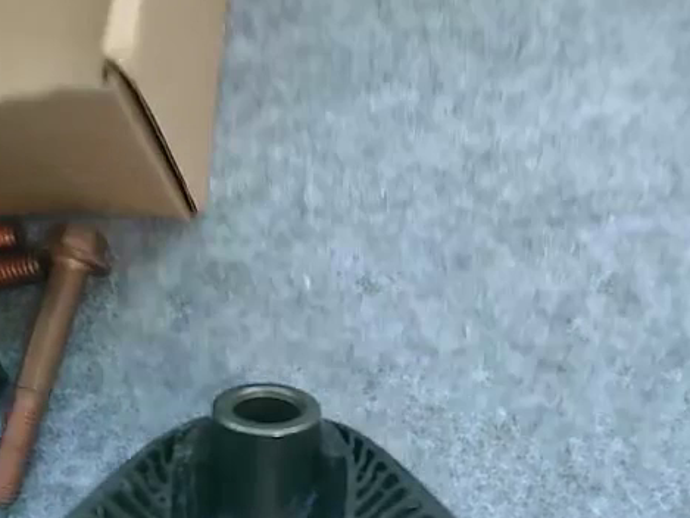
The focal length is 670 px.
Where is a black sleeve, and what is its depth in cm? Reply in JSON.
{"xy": [259, 481], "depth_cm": 11.0}
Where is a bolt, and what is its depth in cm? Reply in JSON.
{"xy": [37, 355], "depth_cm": 17.3}
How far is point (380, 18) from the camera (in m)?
0.210
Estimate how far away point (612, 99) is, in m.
0.196
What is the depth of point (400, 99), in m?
0.200
